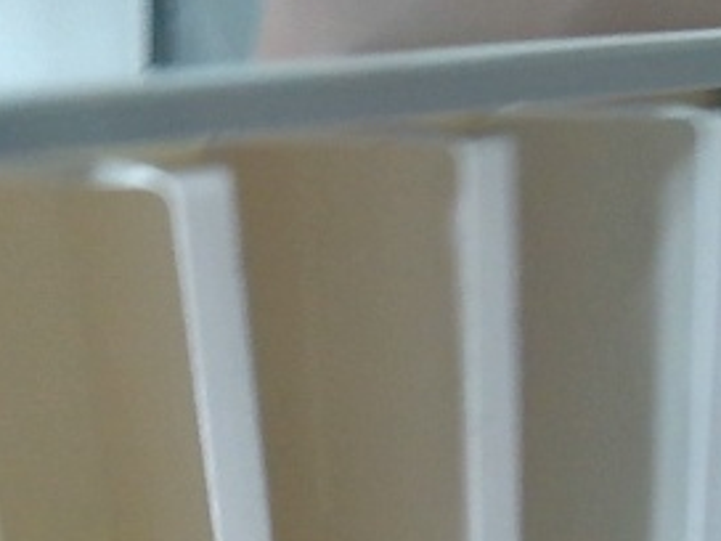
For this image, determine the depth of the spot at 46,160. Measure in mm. Maybe 190 mm.
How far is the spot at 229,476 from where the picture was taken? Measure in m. I'd estimate 0.222 m.
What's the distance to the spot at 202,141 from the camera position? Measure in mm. About 203 mm.
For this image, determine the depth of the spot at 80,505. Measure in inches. Its depth is about 22.3 in.
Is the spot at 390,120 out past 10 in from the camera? no
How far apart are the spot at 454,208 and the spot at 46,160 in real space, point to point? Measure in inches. Close to 3.7 in.
